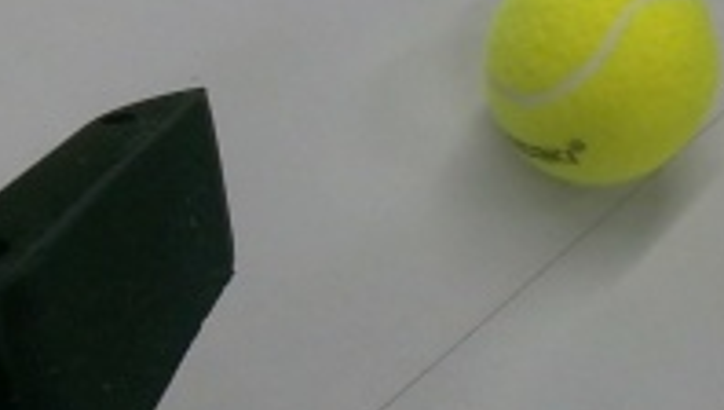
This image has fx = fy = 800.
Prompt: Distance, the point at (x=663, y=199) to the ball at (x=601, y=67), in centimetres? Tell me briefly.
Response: Straight line: 7 cm.

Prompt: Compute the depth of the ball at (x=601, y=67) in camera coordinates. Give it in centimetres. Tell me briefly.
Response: 19 cm.

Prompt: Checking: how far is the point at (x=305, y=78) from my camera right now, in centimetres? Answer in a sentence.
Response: Its depth is about 26 cm.

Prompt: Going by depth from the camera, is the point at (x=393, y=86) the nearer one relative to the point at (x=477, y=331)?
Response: No

